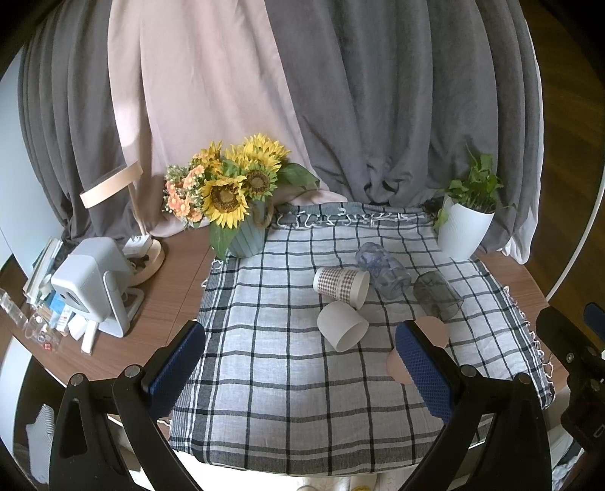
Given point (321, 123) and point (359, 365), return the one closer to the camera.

Point (359, 365).

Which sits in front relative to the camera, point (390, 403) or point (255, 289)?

Point (390, 403).

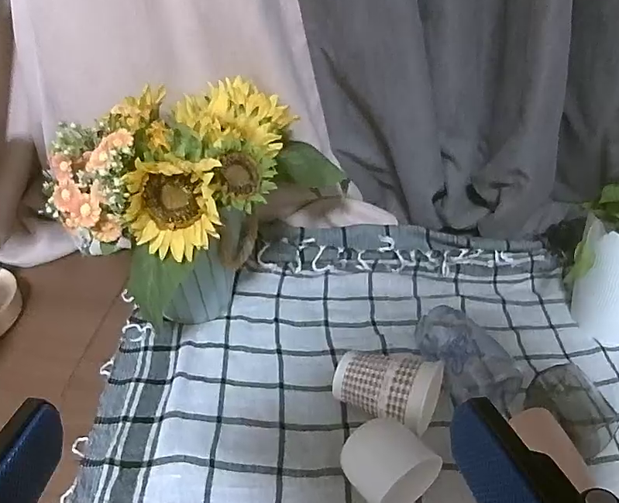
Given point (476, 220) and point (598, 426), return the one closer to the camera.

Point (598, 426).

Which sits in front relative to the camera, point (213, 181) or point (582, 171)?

Point (213, 181).

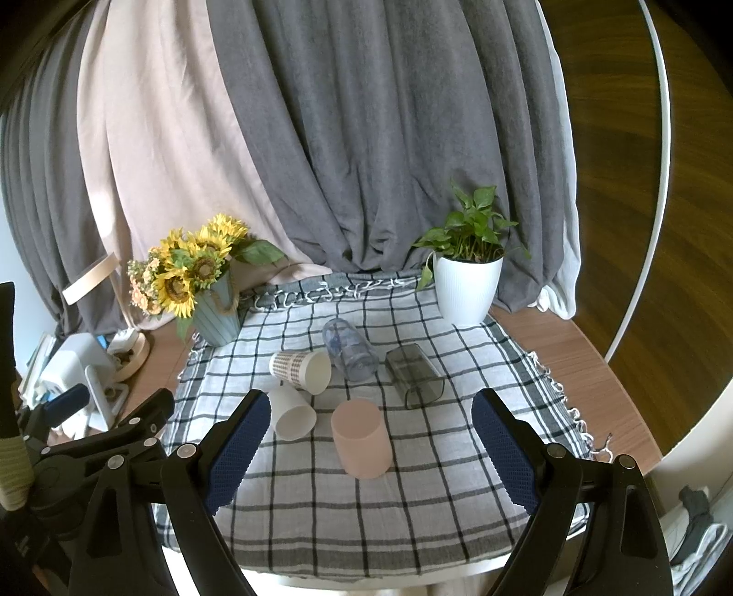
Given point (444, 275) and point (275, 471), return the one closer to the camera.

Point (275, 471).

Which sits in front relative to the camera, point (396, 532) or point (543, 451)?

Point (543, 451).

